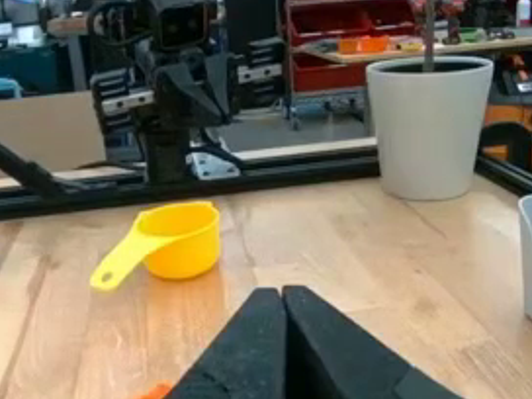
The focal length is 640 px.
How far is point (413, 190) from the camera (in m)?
0.68
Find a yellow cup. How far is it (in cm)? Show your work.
Position in the image: (192, 249)
Endpoints: (110, 252), (218, 236)
Size in the image = √((218 - 110)² + (252 - 236)²) = 109 px
True size ≈ 9.3 cm
Distance = focal length · true size / size in the image = 640 · 9.3 / 109 = 54.6 cm
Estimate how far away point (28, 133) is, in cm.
209.3
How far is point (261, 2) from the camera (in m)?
4.17
